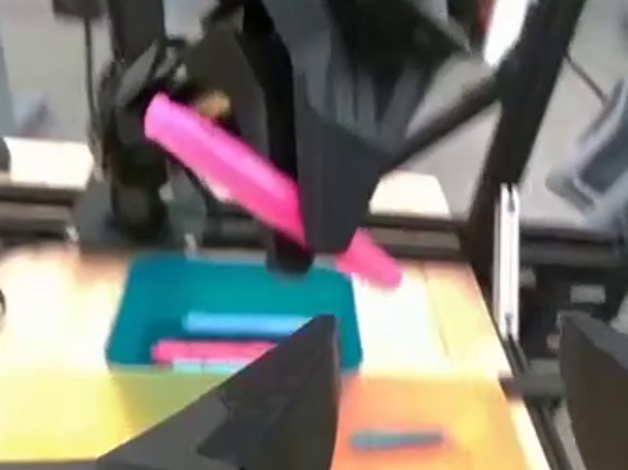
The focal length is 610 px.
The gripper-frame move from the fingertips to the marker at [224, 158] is 55 mm left, 22 mm up and 56 mm forward.
